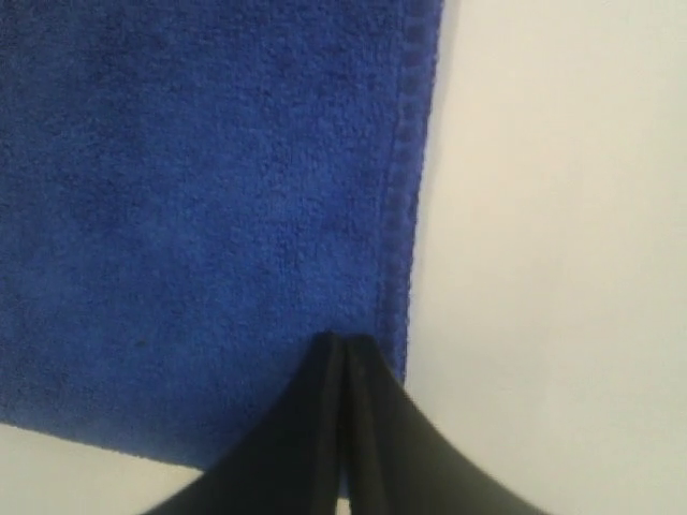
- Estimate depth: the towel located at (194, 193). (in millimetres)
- 133mm
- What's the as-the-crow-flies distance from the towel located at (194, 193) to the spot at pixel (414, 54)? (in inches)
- 2.5in
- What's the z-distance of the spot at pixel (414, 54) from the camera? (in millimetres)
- 112mm
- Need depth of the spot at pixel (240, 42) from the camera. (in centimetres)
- 12.1cm
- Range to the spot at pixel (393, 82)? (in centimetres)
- 11.4cm
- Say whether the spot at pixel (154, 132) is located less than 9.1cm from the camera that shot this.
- no
